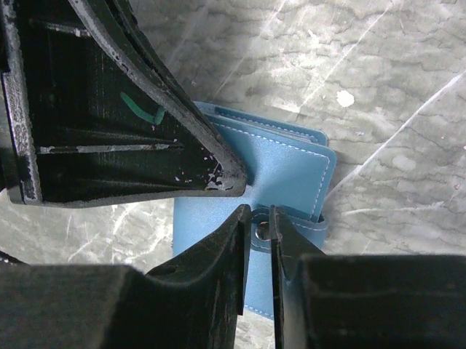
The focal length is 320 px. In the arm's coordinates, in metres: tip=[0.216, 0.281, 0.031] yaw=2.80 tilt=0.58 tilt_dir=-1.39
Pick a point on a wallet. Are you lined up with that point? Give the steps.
Wallet: pixel (288, 159)
Spot straight below the gripper: (263, 208)
Error right in the picture ≈ 0.012 m
Error up in the picture ≈ 0.026 m
Picture right, in the arm's axes = (cos(yaw), sin(yaw)) = (cos(2.80), sin(2.80)) = (-0.942, 0.335)
Picture up, in the arm's axes = (-sin(yaw), cos(yaw)) = (-0.335, -0.942)
Move = error right · picture right + error up · picture up = 0.012 · (-0.942, 0.335) + 0.026 · (-0.335, -0.942) = (-0.020, -0.020) m
Goal = tip + move = (0.216, 0.281) + (-0.020, -0.020) = (0.196, 0.261) m
Length of the move = √((-0.020)² + (-0.020)²) = 0.028 m
Lined up (within 0.02 m)? 0.028 ≥ 0.02, so no
